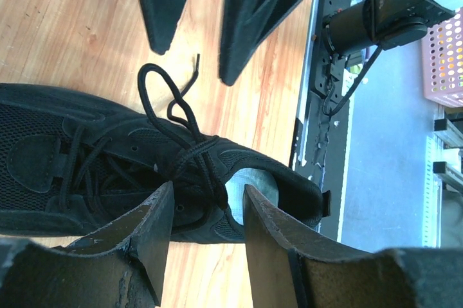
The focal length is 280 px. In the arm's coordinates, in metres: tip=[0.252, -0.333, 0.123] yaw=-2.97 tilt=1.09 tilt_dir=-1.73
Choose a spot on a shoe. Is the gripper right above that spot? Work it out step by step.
Shoe: pixel (53, 158)
Spot straight below the gripper: (200, 188)
Offset right in the image: about -0.072 m
Offset up in the image: about 0.013 m
Image right, in the arm's axes = (cos(yaw), sin(yaw)) = (cos(-2.97), sin(-2.97)) = (-0.985, -0.171)
Image up, in the arm's axes = (-sin(yaw), cos(yaw)) = (0.171, -0.985)
Move = offset right * image right + offset up * image up = -0.072 * (-0.985, -0.171) + 0.013 * (0.171, -0.985) = (0.073, 0.000) m
Target = tip + move = (0.252, -0.333) + (0.073, 0.000) = (0.325, -0.333) m
Distance to move = sqrt(0.073^2 + 0.000^2) = 0.073 m
Lined up (within 0.02 m)? 0.073 >= 0.02, so no
